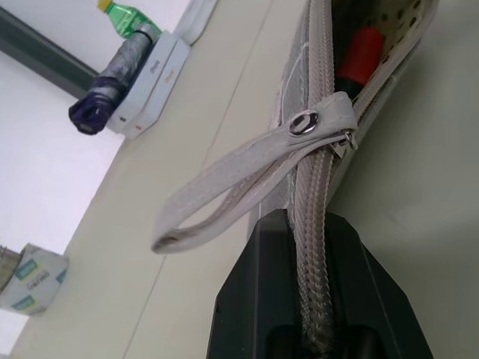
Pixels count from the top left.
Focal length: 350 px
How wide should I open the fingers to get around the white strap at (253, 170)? About 1.4 cm
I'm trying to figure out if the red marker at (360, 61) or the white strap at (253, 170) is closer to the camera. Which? The white strap
